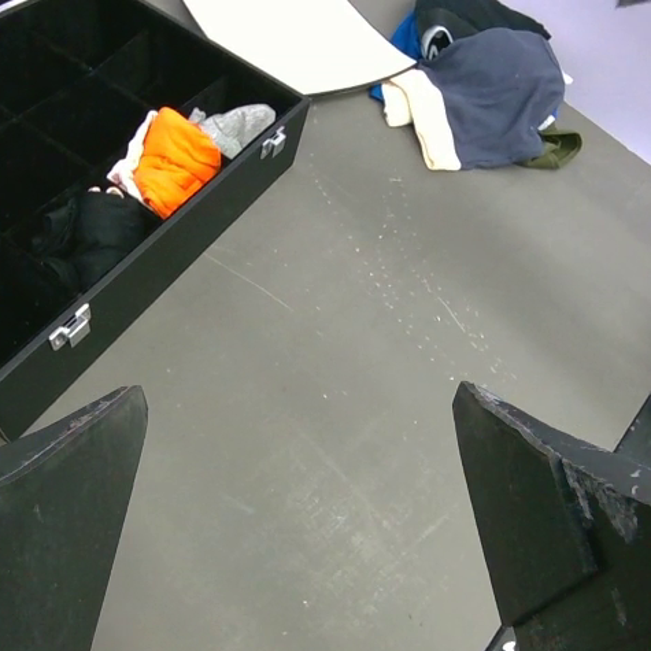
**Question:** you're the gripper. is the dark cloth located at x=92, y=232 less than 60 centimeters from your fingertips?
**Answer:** yes

